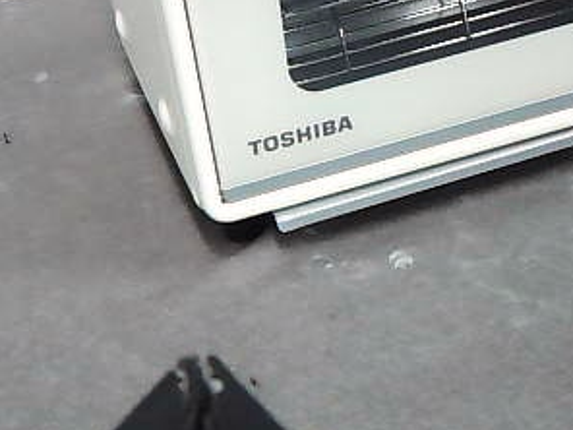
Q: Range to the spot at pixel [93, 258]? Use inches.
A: Its depth is about 15 inches.
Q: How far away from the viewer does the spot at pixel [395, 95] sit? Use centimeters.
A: Roughly 34 centimeters.
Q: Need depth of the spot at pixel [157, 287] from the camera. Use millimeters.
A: The camera is 355 millimeters from the spot at pixel [157, 287].
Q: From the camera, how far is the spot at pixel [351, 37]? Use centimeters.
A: About 32 centimeters.
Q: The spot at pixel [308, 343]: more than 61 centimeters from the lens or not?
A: no
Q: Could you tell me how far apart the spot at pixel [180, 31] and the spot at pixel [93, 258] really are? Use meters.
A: Close to 0.12 meters.
